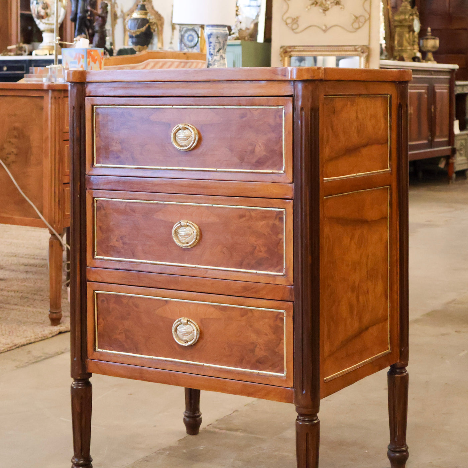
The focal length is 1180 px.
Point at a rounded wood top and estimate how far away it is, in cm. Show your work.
Position in the image: (239, 74)
Endpoints: (66, 76), (410, 74)
Apparent size = √((410 - 66)² + (76 - 74)²) = 344 px
Physical size ≈ 65.0 cm
Distance = focal length · physical size / apparent size = 1180 · 65.0 / 344 = 223.0 cm
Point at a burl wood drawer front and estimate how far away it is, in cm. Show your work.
Position in the image: (193, 334)
Endpoints: (88, 318), (291, 347)
Apparent size = √((291 - 88)² + (347 - 318)²) = 205 px
Physical size ≈ 40.1 cm
Distance = focal length · physical size / apparent size = 1180 · 40.1 / 205 = 230.8 cm
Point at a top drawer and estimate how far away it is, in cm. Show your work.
Position in the image: (191, 138)
Endpoints: (87, 134), (291, 141)
Apparent size = √((291 - 87)² + (141 - 134)²) = 204 px
Physical size ≈ 38.8 cm
Distance = focal length · physical size / apparent size = 1180 · 38.8 / 204 = 224.4 cm
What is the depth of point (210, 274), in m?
2.278
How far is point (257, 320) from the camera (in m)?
2.245
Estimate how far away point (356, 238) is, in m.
2.320
